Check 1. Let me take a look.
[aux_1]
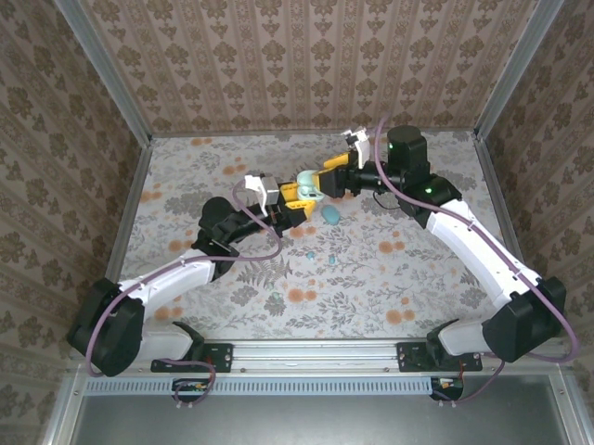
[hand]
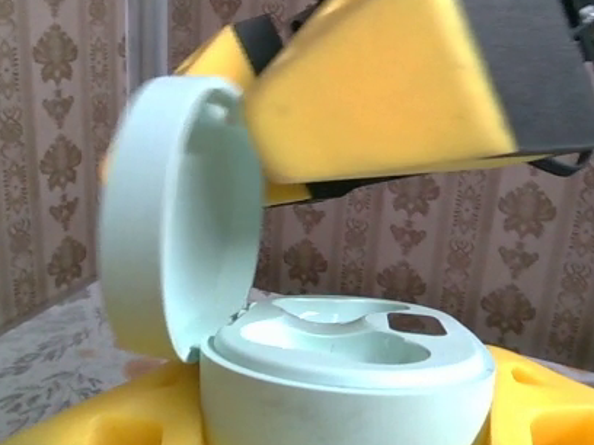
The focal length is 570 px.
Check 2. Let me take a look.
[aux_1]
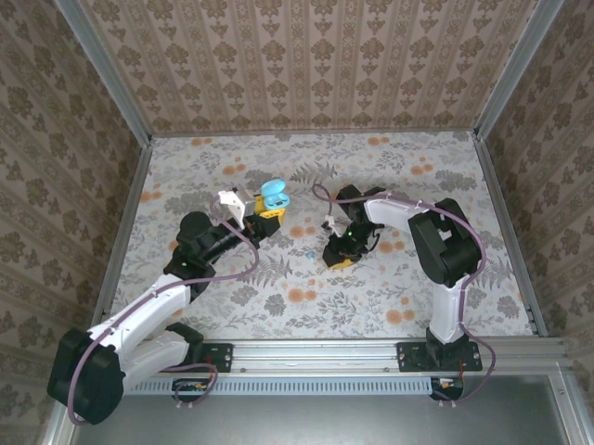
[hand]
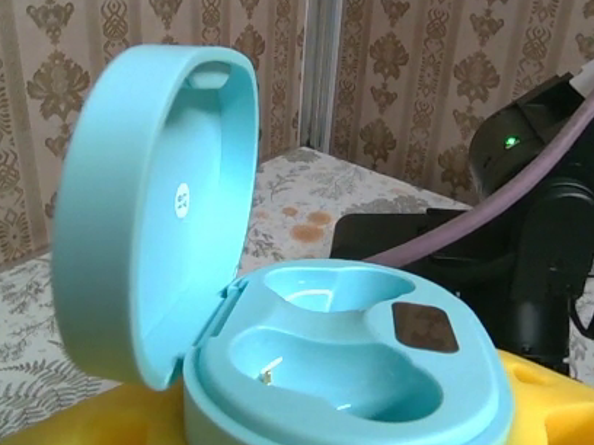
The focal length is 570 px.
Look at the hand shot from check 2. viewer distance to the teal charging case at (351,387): 7.1 centimetres
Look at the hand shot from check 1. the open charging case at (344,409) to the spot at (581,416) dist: 3.1 centimetres
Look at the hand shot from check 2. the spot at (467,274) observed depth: 26.6 centimetres
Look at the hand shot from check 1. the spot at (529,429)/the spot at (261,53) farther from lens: the spot at (261,53)
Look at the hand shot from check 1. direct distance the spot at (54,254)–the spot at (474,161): 74.9 centimetres
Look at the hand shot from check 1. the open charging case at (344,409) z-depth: 5.9 centimetres
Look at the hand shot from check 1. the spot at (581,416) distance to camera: 6.9 centimetres
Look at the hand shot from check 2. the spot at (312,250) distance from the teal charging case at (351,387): 57.1 centimetres
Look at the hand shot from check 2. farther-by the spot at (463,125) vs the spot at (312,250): 15.1 centimetres
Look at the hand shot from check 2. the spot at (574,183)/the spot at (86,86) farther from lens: the spot at (86,86)
